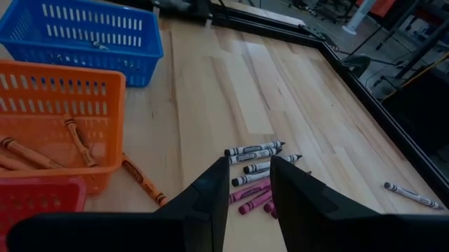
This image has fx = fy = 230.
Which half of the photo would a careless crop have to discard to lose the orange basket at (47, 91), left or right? left
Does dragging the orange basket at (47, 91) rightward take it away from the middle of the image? no
